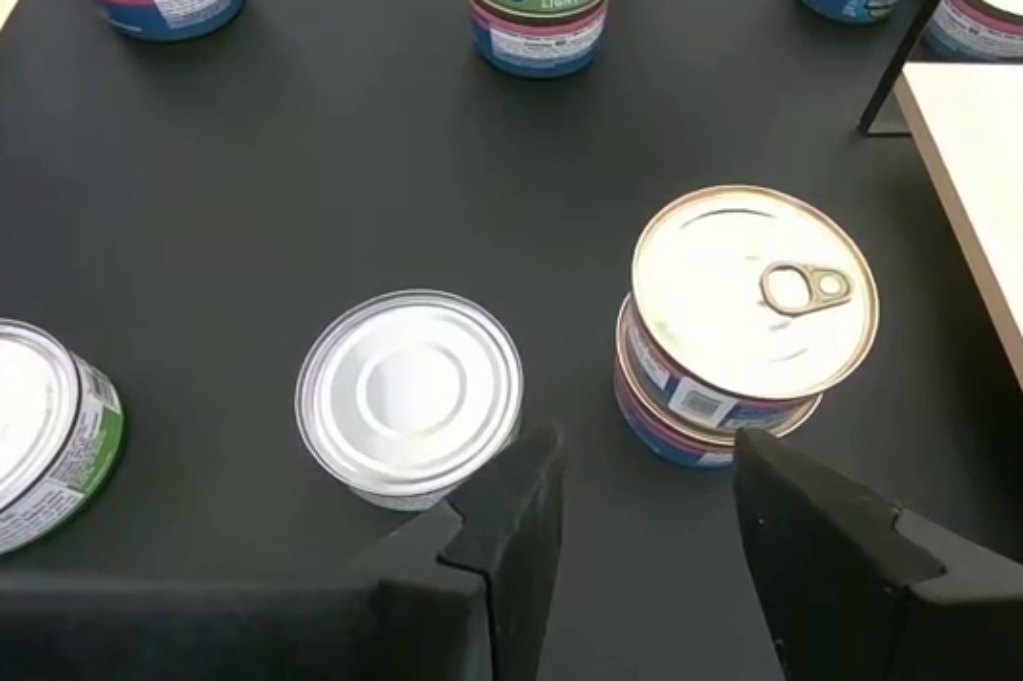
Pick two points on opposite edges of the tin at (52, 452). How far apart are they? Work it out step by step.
True size ~ 7.1 cm
Endpoints: (52, 337), (52, 528)
Size in pixels = 528 - 337 = 191 px
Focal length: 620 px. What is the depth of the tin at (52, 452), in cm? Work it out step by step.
Distance from the camera = focal length * true size / size in pixels = 620 * 7.1 / 191 = 23.0 cm
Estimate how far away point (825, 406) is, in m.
0.285
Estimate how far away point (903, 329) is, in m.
0.309
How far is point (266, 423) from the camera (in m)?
0.258
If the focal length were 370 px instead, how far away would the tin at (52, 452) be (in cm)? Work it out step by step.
Distance from the camera = focal length * true size / size in pixels = 370 * 7.1 / 191 = 13.8 cm
